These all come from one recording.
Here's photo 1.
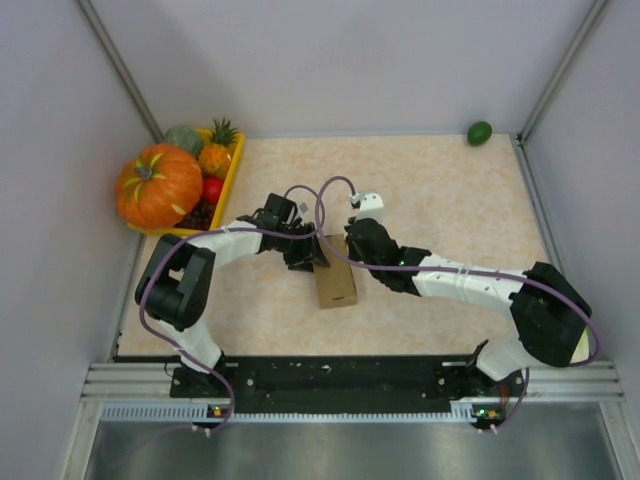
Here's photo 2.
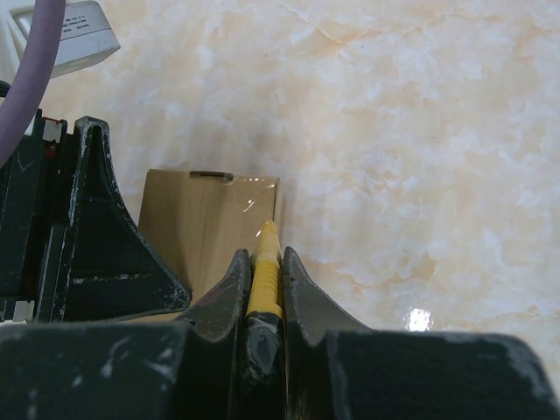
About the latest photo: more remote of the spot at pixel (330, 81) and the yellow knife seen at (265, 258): The spot at pixel (330, 81)
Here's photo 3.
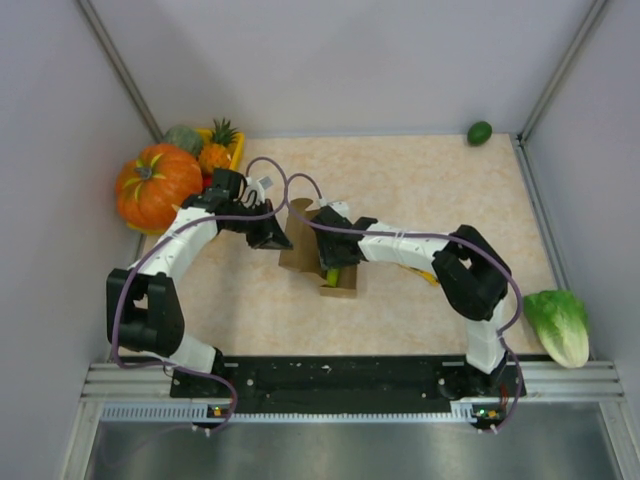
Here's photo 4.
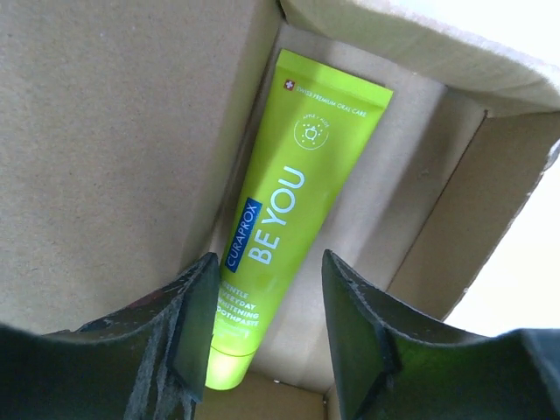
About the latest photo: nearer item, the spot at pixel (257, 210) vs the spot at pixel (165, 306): The spot at pixel (165, 306)
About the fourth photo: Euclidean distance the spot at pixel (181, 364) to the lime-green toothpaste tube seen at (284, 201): 2.8 inches
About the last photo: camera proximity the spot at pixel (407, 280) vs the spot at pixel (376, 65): The spot at pixel (376, 65)
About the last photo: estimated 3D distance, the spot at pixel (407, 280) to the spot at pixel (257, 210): 3.0 inches
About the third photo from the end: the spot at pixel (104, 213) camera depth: 6.7 inches
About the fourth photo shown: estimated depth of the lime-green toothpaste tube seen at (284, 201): 5.3 inches
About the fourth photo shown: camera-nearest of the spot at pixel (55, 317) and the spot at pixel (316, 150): The spot at pixel (316, 150)
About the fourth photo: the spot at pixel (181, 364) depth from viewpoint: 3.4 inches
